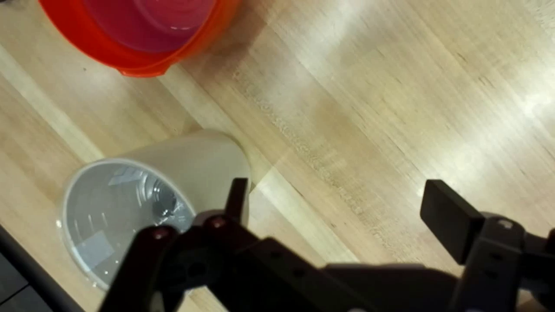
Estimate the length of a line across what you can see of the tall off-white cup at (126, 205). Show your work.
Real size ~ 14.2 cm
Opposite edges: (67, 247), (227, 136)
Apparent size = sqrt((227 - 67)**2 + (247 - 136)**2) = 195 px
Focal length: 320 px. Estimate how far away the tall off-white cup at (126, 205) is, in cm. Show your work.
Distance from the camera = focal length * real size / apparent size = 320 * 14.2 / 195 = 23.3 cm
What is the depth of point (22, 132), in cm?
35.3
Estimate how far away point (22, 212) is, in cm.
38.9
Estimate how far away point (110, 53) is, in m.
0.220
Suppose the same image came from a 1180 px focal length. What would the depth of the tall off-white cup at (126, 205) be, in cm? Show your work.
Distance from the camera = focal length * real size / apparent size = 1180 * 14.2 / 195 = 85.9 cm
